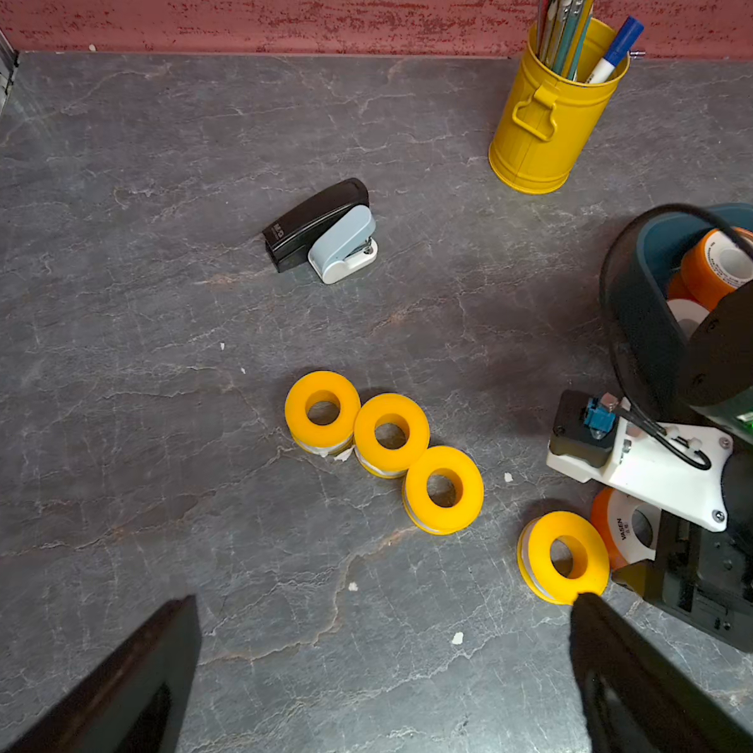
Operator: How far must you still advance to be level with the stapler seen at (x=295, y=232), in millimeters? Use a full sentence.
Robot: In the gripper's forward direction, the gap from the tips to the stapler seen at (x=295, y=232) measures 322 millimeters.
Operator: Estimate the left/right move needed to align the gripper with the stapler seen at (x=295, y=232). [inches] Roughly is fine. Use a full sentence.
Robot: The TCP must translate sideways to align with the stapler seen at (x=295, y=232), by 3 inches left.
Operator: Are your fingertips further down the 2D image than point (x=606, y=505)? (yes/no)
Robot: Yes.
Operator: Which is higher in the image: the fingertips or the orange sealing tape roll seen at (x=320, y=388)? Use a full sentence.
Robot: The orange sealing tape roll seen at (x=320, y=388) is higher in the image.
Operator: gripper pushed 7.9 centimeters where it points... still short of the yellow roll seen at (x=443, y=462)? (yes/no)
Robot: yes
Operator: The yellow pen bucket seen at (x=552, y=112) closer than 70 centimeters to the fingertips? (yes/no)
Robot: yes
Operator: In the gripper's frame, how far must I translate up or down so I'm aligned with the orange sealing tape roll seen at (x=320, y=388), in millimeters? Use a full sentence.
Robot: For the arm to point straight at the orange sealing tape roll seen at (x=320, y=388), its up/down shift in the tool frame is 70 millimeters down.
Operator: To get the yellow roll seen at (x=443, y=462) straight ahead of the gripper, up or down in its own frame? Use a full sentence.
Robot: To aim directly at the yellow roll seen at (x=443, y=462), the end effector must shift, in its own frame, down.
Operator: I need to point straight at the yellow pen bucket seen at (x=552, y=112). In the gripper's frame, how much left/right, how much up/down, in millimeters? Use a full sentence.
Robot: In the gripper's own frame, pointing the fingers straight at the yellow pen bucket seen at (x=552, y=112) calls for a shift of 151 millimeters right and 113 millimeters up.
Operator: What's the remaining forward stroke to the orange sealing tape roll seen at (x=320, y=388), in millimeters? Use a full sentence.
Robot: To be level with the orange sealing tape roll seen at (x=320, y=388), the gripper must still advance 230 millimeters.
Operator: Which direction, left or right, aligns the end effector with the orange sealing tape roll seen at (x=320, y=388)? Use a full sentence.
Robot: To line up with the orange sealing tape roll seen at (x=320, y=388), the gripper must shift left.
